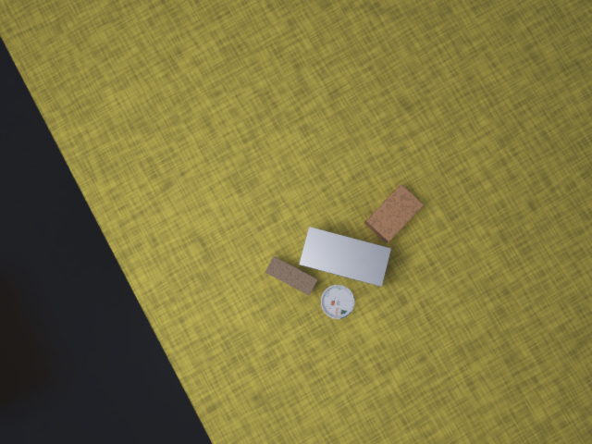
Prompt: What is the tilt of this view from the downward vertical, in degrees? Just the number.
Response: 6

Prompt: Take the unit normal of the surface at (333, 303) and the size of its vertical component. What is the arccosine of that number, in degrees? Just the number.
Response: 0

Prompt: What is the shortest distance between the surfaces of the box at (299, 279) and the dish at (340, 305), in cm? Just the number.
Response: 2.0

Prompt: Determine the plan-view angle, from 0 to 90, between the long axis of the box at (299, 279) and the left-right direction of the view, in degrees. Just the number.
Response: 28

